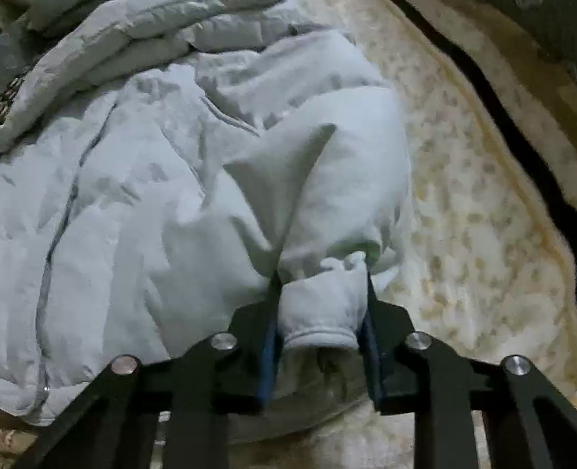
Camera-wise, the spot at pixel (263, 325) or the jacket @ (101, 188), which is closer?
The spot at pixel (263, 325)
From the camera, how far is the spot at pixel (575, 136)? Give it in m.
0.151 m
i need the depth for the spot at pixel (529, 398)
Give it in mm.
52 mm
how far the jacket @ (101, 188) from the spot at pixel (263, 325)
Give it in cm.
19.0 cm
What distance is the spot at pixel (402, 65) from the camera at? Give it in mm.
241 mm
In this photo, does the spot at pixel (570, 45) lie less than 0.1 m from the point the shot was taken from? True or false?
False
